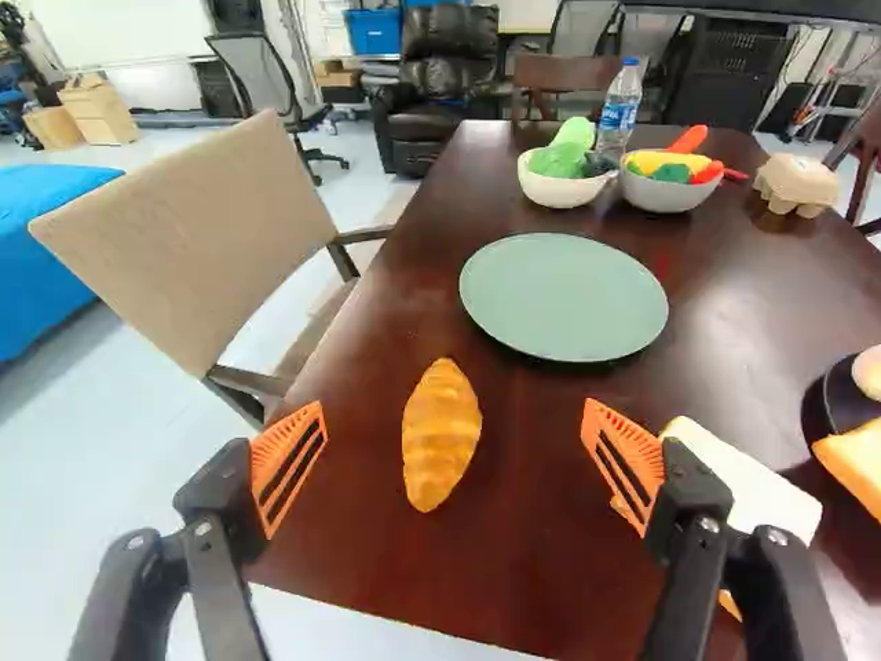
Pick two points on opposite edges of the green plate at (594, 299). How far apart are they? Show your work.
Actual size ≈ 25.2 cm
Edge pixels: (459, 292), (668, 303)
Apparent size = √((668 - 459)² + (303 - 292)²) = 209 px
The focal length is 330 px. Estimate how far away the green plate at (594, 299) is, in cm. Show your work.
Distance = focal length · actual size / apparent size = 330 · 25.2 / 209 = 39.8 cm
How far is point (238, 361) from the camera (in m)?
1.35
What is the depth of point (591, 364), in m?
0.35
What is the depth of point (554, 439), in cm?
29.2
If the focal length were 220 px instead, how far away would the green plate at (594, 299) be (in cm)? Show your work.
Distance = focal length · actual size / apparent size = 220 · 25.2 / 209 = 26.5 cm
